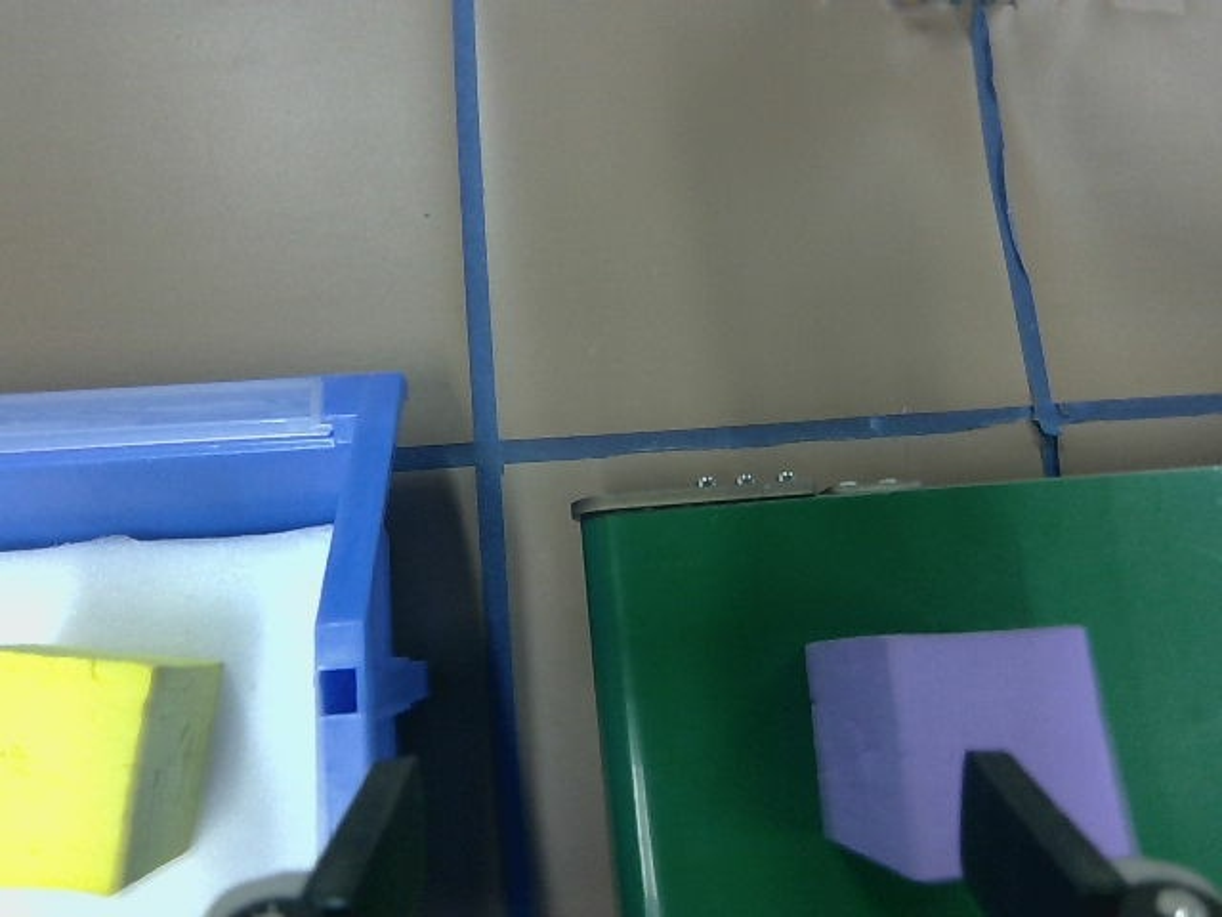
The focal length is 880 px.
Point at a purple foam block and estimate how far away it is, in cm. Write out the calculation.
Location: (905, 705)
Edge pixels: (819, 767), (1108, 737)
Size in the image = sqrt((1108 - 819)^2 + (767 - 737)^2) = 291 px
Real size: about 7.7 cm
Distance from the camera = focal length * real size / size in the image = 880 * 7.7 / 291 = 23.3 cm
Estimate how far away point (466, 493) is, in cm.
34.3
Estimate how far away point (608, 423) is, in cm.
35.5
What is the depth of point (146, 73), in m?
0.364
